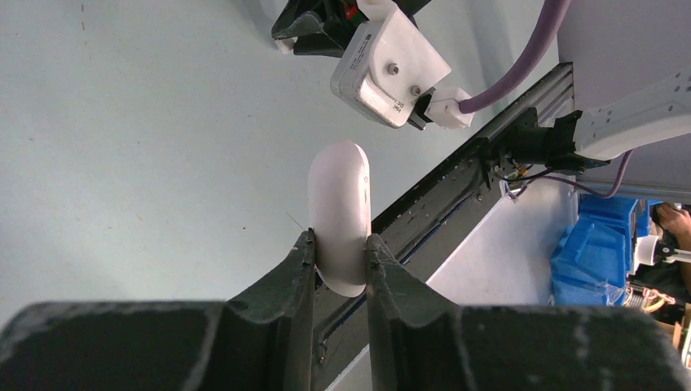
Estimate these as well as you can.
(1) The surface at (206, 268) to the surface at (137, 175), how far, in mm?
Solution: Roughly 95 millimetres in a straight line.
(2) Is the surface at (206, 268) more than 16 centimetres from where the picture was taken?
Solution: yep
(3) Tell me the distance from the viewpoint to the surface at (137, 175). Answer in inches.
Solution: The depth is 10.1 inches.
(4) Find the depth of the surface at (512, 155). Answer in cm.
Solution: The depth is 59.6 centimetres.
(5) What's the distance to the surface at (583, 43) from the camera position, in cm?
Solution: The depth is 72.8 centimetres.
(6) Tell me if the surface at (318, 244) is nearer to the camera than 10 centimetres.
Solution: nope
